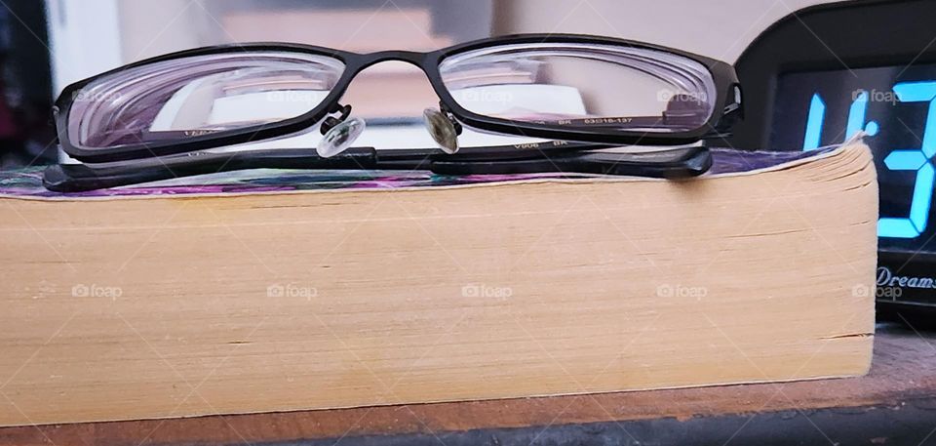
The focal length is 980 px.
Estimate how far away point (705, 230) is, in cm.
16.9
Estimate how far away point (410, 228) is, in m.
0.165
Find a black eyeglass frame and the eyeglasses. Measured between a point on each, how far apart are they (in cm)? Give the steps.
Black eyeglass frame: pixel (434, 78), depth ~ 19.0 cm
Eyeglasses: pixel (465, 88), depth ~ 20.7 cm
Gap in the image plane ~ 0.6 cm
Depth gap = 20.7 - 19.0 = 1.7 cm
Straight-line distance = sqrt(gap in the image plane**2 + depth gap**2) = sqrt(0.6**2 + 1.7**2) = 1.8 cm
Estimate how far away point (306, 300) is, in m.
0.166
